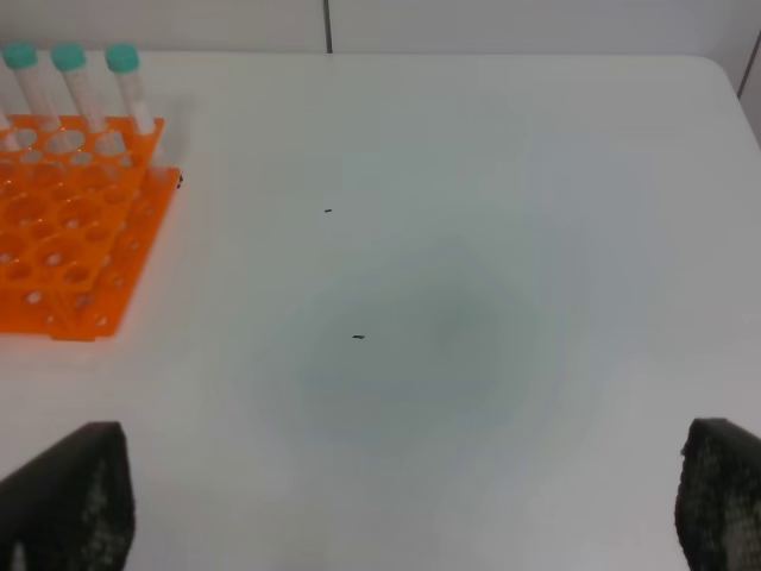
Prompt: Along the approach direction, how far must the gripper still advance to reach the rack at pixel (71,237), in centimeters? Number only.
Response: 33.7

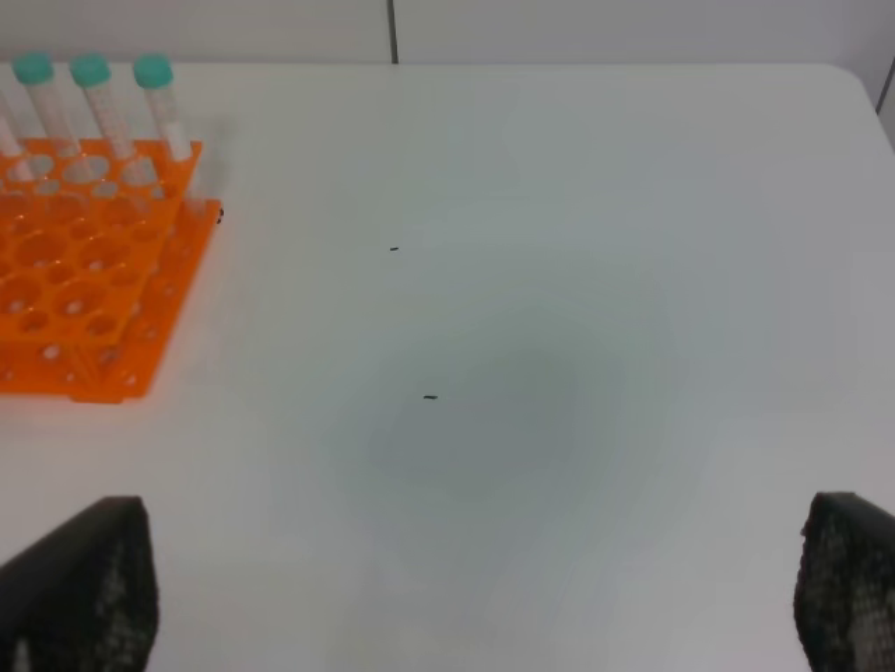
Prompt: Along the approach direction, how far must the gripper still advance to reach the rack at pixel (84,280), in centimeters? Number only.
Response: 33.8

